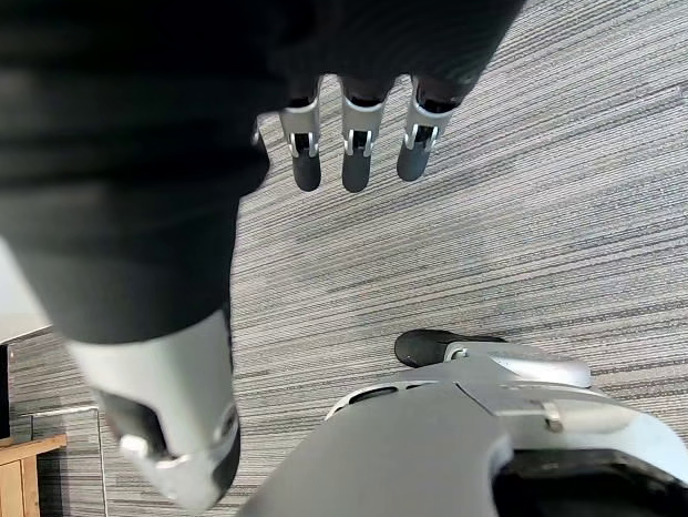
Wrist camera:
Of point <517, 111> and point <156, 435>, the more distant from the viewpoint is point <517, 111>.
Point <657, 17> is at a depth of 46.4 centimetres.
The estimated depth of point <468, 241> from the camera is 51.1 centimetres.
